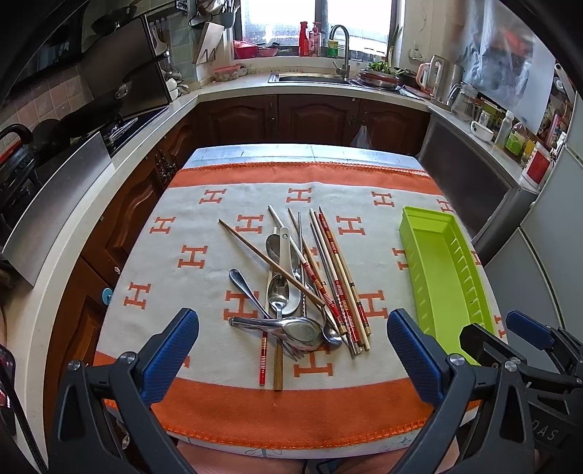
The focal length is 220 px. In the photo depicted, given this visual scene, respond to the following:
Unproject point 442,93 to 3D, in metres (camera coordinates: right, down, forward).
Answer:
(0.788, -0.800, 0.749)

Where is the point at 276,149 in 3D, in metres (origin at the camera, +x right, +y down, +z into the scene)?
(-0.039, -0.263, 0.562)

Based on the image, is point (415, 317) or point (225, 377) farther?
point (415, 317)

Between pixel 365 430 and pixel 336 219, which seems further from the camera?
pixel 336 219

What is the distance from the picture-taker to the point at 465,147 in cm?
61.8

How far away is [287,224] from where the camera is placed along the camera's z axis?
1.247 ft

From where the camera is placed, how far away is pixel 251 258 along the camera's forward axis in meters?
0.336

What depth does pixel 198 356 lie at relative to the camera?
0.786 ft

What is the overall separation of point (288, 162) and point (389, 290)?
366 mm

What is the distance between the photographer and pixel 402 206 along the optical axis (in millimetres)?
422

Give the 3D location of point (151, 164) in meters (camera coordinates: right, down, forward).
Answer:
(-0.397, -0.237, 0.520)

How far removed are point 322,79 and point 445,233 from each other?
3.546 ft

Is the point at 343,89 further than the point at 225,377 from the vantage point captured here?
Yes

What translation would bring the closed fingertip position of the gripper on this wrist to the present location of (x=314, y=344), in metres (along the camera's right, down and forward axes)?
(0.029, 0.079, 0.117)

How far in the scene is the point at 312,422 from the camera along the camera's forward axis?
19.3 cm

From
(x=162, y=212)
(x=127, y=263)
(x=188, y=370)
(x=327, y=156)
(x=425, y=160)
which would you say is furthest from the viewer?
(x=425, y=160)

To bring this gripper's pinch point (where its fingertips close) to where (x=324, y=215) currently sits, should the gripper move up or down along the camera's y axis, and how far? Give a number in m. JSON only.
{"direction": "up", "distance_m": 0.092}

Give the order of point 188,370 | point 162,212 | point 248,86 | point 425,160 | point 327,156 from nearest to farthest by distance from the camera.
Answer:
point 188,370, point 162,212, point 327,156, point 248,86, point 425,160

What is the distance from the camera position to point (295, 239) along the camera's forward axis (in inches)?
14.18

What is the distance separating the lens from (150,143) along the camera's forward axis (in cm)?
47.3

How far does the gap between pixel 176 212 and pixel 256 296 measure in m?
0.251

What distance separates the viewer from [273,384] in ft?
0.732

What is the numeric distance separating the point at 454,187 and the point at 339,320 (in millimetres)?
858

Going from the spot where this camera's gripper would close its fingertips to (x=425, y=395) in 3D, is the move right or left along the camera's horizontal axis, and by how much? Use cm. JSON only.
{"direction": "right", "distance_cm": 5.4}

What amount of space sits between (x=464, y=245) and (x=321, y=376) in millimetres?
317

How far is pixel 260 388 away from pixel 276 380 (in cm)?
2.1

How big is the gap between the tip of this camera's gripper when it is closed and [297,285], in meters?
0.153
